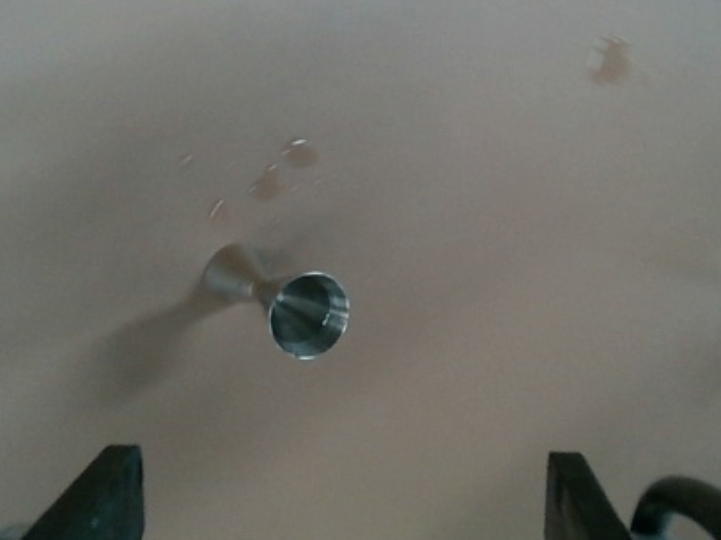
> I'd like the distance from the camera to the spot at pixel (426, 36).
Somewhere near 51.2 cm.
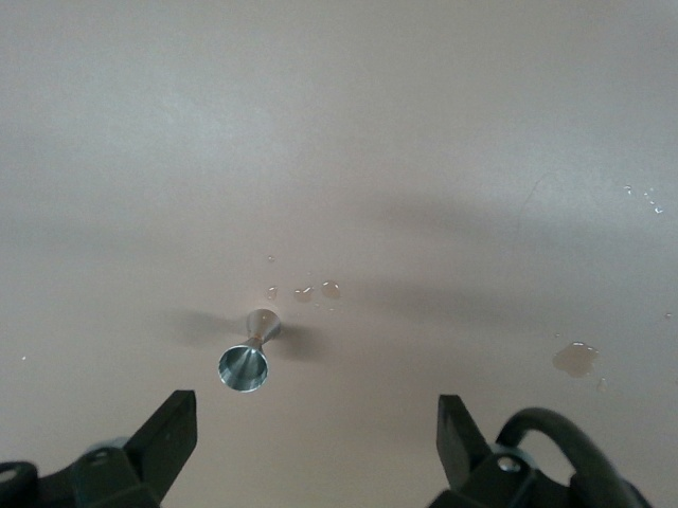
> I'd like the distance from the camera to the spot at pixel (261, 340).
Somewhere near 45.4 cm.
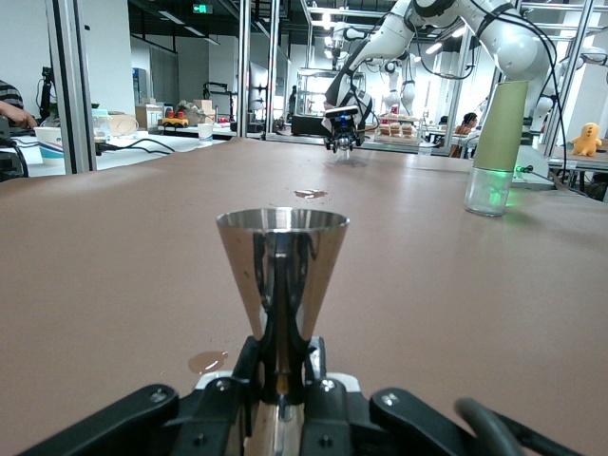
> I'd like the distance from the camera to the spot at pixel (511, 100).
Somewhere near 62.1 cm.
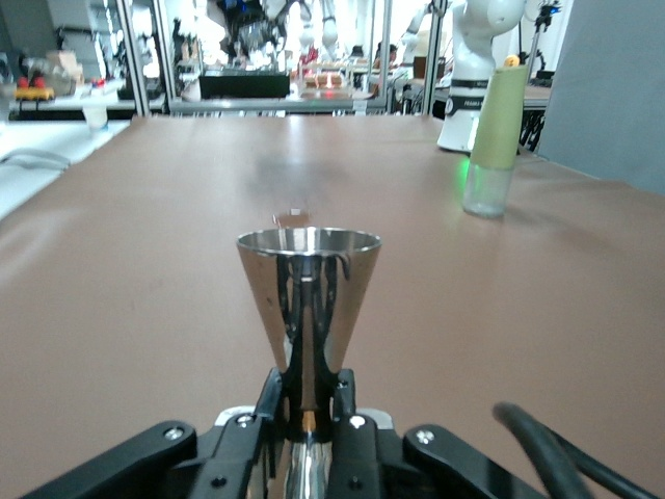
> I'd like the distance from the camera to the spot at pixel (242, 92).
Somewhere near 216.7 cm.
